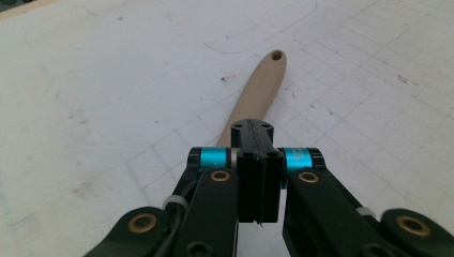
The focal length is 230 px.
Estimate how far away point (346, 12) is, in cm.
24.5
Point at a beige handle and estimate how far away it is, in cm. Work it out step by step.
Pixel: (259, 92)
Edges: (241, 94), (268, 107)
Apparent size = sqrt((268 - 241)**2 + (107 - 94)**2) = 30 px
True size ~ 2.2 cm
Distance from the camera = focal length * true size / apparent size = 230 * 2.2 / 30 = 16.9 cm
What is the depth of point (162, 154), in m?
0.159
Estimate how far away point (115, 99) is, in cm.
19.0
